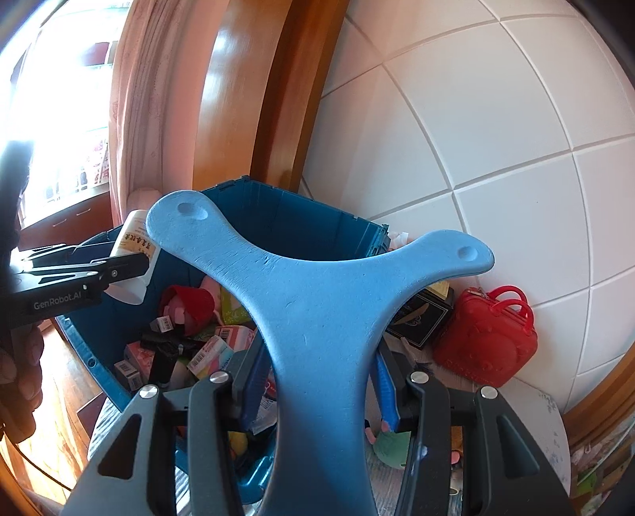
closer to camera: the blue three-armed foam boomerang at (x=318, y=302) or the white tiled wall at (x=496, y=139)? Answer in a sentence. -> The blue three-armed foam boomerang is nearer the lens.
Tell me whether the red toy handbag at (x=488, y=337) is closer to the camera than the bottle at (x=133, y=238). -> No
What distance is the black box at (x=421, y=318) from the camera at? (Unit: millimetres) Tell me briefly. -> Roughly 616 millimetres from the viewpoint.
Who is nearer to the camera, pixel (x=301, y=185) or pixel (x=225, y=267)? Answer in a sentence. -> The closer one is pixel (x=225, y=267).
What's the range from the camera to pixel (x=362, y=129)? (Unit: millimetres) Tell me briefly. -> Close to 607 millimetres.
